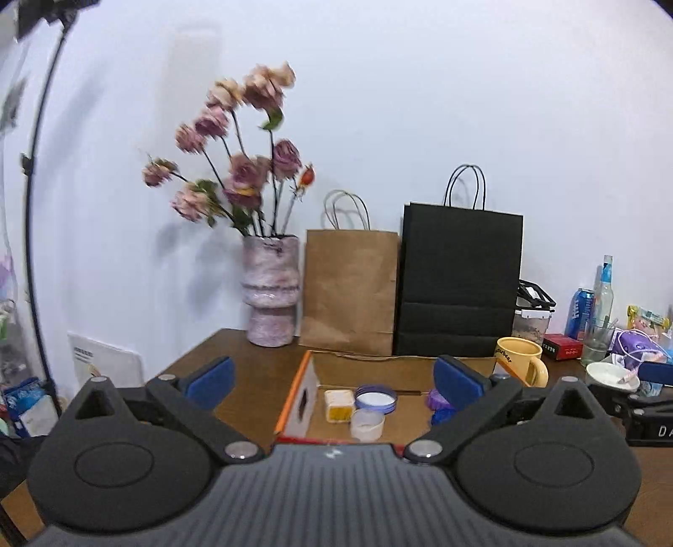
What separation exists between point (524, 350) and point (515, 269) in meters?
0.17

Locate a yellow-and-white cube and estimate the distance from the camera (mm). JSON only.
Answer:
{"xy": [339, 405], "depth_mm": 403}

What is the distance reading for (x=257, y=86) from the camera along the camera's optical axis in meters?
0.38

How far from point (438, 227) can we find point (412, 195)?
0.13m

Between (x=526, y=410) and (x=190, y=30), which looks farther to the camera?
(x=190, y=30)

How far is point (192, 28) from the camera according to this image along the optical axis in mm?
656

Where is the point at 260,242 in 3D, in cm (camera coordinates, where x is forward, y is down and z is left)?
(61.6, -7.5, 14.9)

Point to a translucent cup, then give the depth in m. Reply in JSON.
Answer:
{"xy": [367, 424], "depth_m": 0.373}

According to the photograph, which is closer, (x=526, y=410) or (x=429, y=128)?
(x=526, y=410)

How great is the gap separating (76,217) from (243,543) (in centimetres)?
121.4

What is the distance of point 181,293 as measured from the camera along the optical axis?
79.9cm

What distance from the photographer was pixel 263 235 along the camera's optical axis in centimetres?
62.4

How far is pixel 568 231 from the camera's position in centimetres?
64.1

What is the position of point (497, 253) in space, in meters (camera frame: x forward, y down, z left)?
(0.575, -0.054, -0.328)

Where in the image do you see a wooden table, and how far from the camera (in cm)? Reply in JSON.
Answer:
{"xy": [253, 379], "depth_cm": 52.0}

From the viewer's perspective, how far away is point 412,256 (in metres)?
0.60

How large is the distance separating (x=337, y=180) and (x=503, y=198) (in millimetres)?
400

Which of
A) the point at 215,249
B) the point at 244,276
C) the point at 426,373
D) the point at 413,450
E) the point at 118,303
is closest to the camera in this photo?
the point at 413,450

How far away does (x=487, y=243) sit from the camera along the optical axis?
576mm

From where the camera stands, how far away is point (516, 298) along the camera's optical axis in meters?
0.58

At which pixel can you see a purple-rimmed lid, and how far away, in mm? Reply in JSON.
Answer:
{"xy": [375, 398], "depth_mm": 461}
